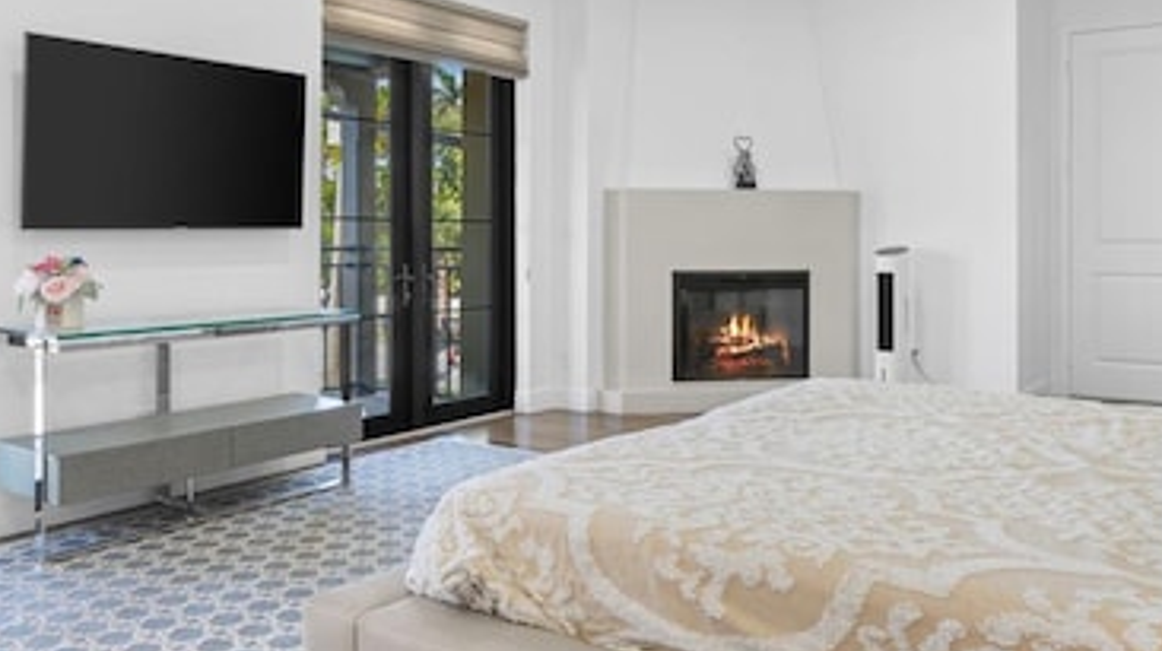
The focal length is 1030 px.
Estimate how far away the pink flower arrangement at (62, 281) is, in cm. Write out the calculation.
Endpoints: (16, 283), (100, 283)
Real span ≈ 29.1 cm
Span in pixels = 100 − 16 = 84 px
Distance = focal length × real span / span in pixels = 1030 × 29.1 / 84 = 356.8 cm
